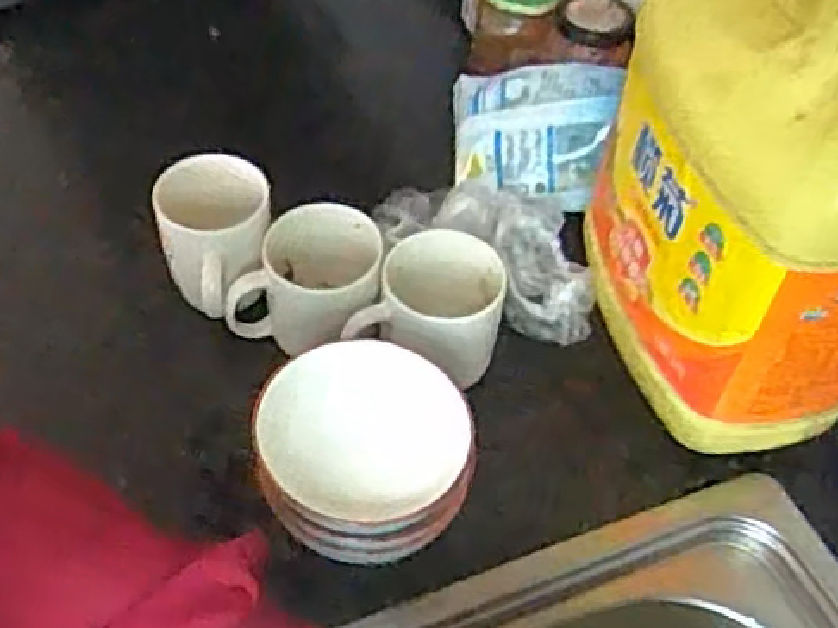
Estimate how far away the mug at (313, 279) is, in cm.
65.0
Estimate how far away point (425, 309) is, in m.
0.602
